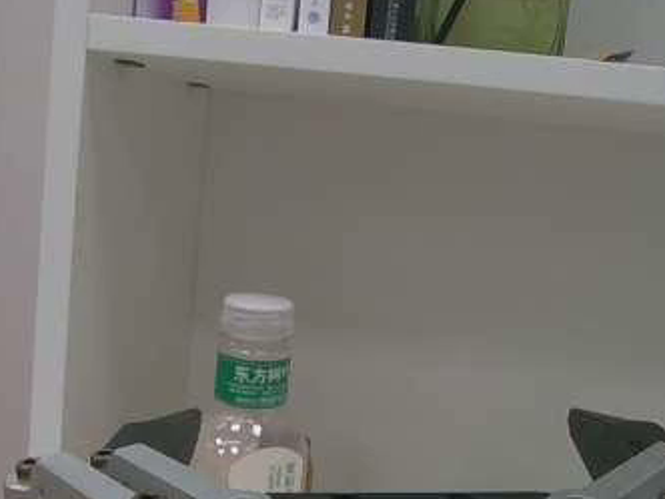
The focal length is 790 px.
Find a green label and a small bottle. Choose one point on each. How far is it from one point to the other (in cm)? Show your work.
Green label: pixel (251, 383), depth ≈ 42.5 cm
Small bottle: pixel (517, 3), depth ≈ 48.3 cm
Gap across the image ≈ 27.3 cm
Depth gap = 48.3 - 42.5 = 5.8 cm
Straight-line distance = √(gap across the image² + depth gap²) = √(27.3² + 5.8²) = 27.9 cm
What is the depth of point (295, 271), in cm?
64.0
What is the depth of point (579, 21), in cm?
59.9
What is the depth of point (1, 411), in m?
0.690
